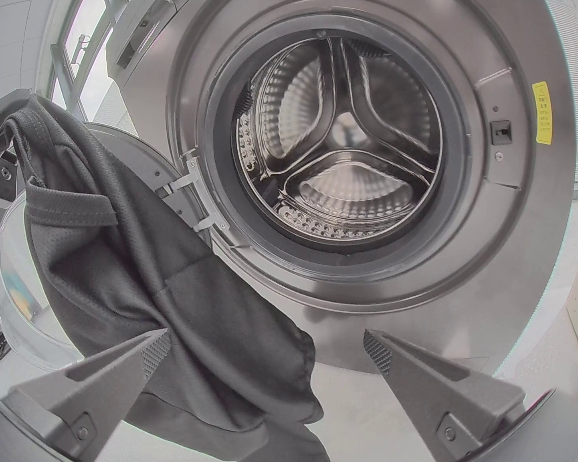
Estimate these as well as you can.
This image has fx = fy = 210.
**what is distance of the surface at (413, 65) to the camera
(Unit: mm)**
It's roughly 133 mm from the lens.

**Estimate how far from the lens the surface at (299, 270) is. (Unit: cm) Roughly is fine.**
32 cm, roughly.

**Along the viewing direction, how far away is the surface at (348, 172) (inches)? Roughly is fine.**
20 in from the camera.

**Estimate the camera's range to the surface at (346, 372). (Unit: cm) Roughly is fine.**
I'd estimate 42 cm.

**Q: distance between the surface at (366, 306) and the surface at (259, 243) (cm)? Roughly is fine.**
Roughly 19 cm.

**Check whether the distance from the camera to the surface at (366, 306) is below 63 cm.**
Yep.

